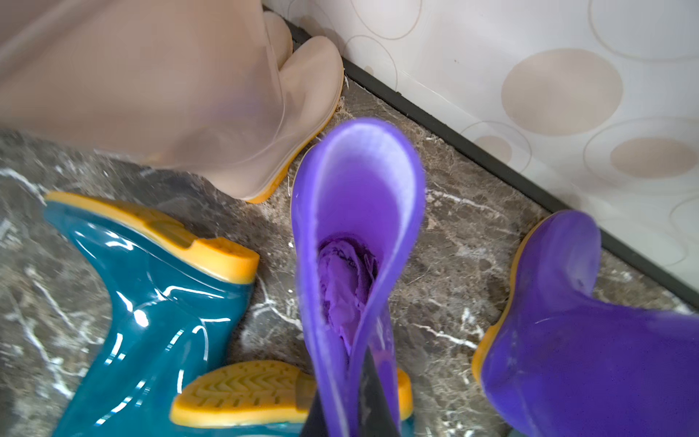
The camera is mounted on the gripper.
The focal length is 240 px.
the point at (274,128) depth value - 27.1 centimeters
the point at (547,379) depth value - 20.4 centimeters
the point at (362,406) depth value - 6.5 centimeters
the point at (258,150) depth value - 26.8 centimeters
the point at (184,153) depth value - 18.4 centimeters
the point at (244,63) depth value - 16.9 centimeters
